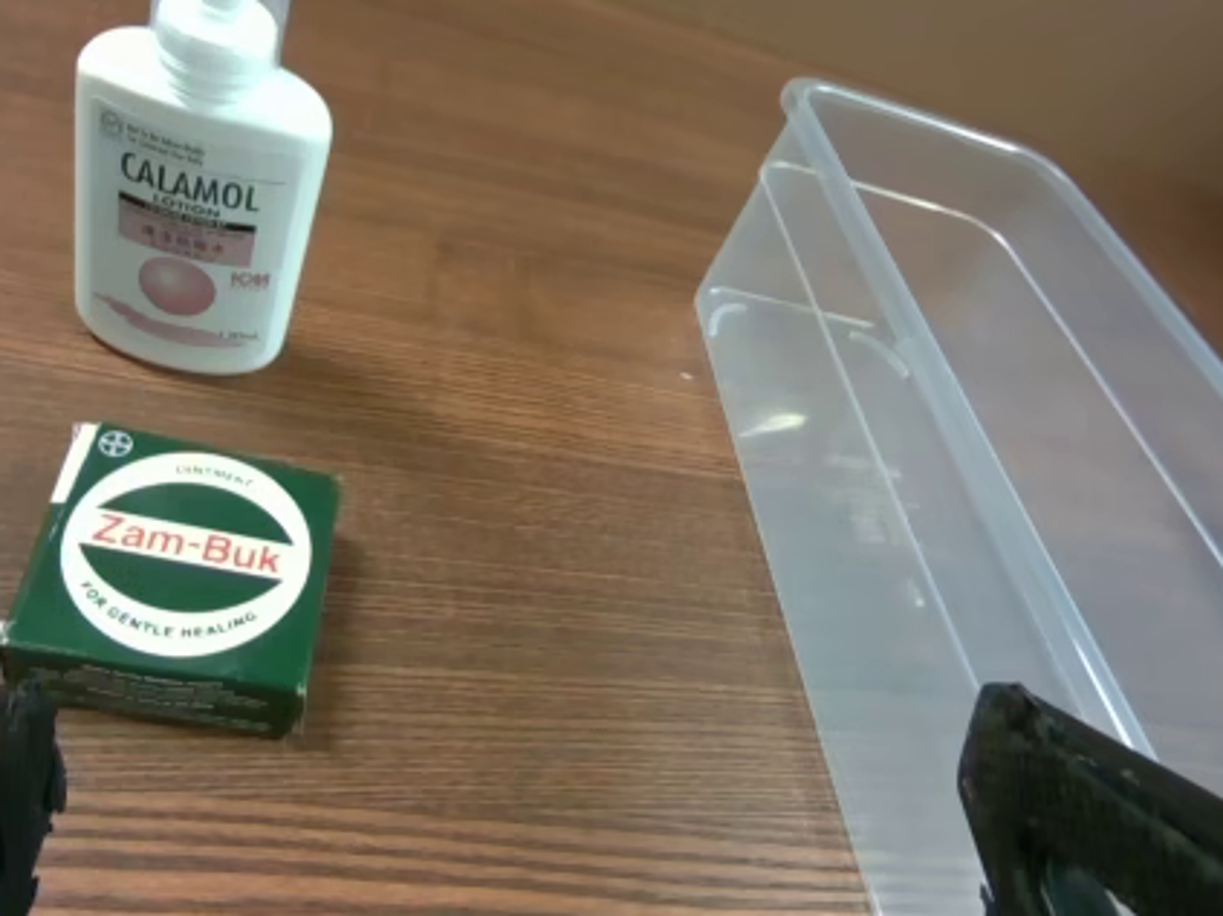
Work out the camera-relative left/right, up/down and forward/back move that takes the dark green ointment box at (157, 628) to the spot where the container at (1030, 582) is. Answer in m. Count right and down and forward as positive.
Answer:
0.188, -0.011, -0.005
Is the dark green ointment box at (157, 628) narrow enough to fit between gripper fingers that open to 0.05 meters? True or false?
Answer:
False
